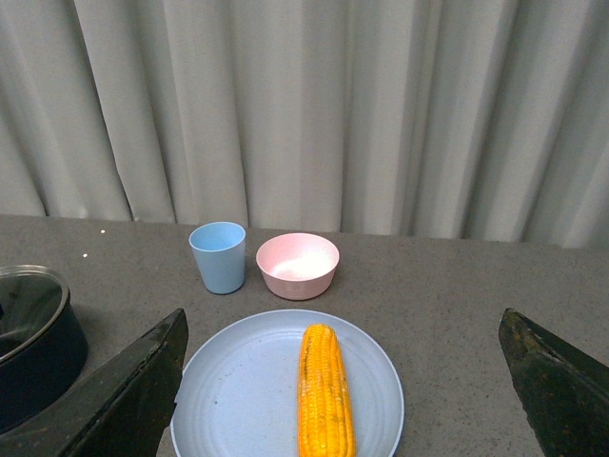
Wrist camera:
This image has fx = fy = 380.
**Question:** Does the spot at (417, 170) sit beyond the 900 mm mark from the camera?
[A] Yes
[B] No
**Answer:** B

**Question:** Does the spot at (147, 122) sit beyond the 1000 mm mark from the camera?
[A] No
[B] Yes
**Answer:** A

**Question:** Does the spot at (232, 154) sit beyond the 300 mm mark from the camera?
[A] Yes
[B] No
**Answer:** A

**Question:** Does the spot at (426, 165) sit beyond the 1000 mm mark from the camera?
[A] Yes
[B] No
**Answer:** B

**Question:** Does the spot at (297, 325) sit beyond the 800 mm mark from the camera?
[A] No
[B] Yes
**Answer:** A

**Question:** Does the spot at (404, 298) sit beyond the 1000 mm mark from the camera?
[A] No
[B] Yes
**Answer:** A

